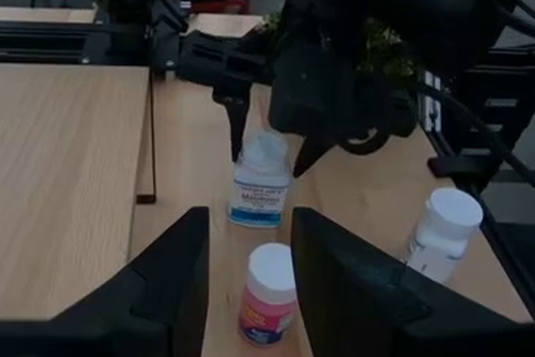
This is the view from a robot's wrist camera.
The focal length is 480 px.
Prompt: As pictured, are the gripper fingers to the left or the right of the pink bottle at (265, 293)?
Response: left

Prompt: Should the cap at (263, 161) go left or right, in this view, to end up in line with the gripper?
Response: left

Prompt: For the gripper to back away from the pink bottle at (265, 293), is the correct image-space direction up or down?
Response: up

